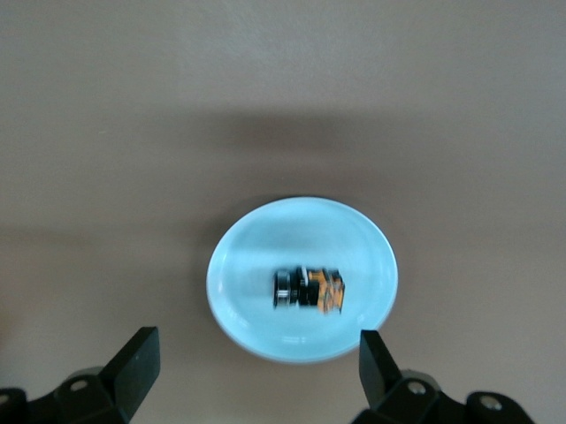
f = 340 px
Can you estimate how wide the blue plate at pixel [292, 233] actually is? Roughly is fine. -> 0.18 metres.
